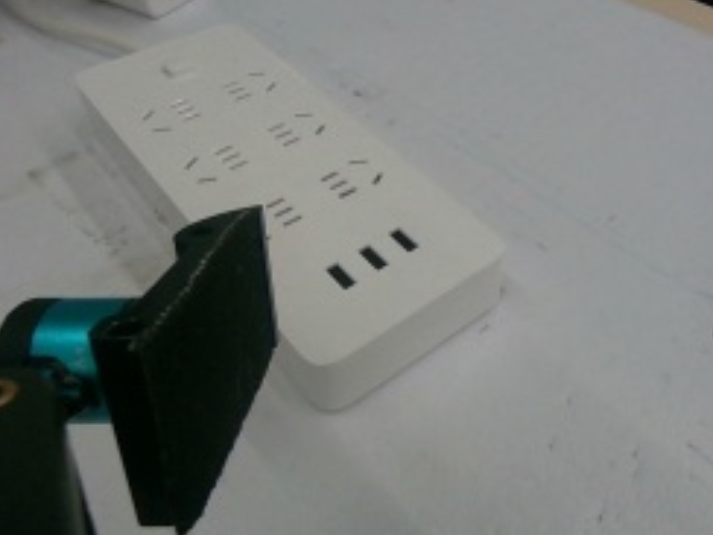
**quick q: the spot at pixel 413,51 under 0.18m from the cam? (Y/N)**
N

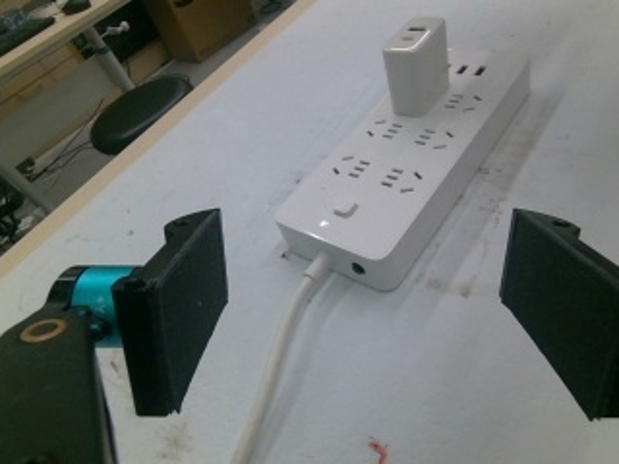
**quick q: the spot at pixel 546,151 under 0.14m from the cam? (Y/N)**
N

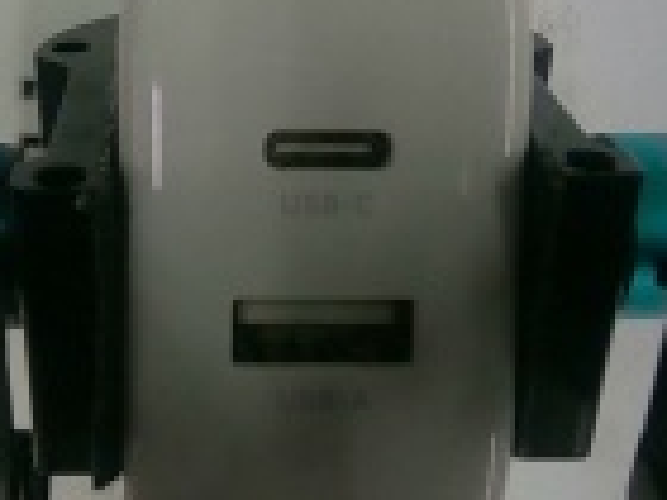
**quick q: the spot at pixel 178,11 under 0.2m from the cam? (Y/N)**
Y

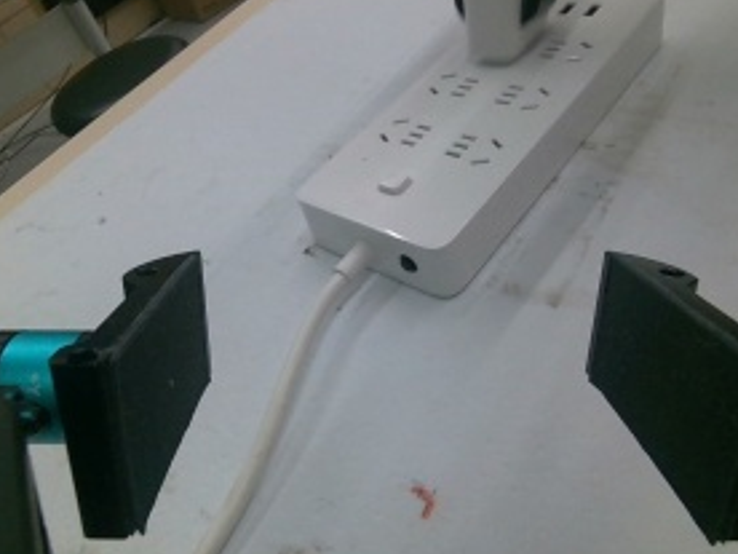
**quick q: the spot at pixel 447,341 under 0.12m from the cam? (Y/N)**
N

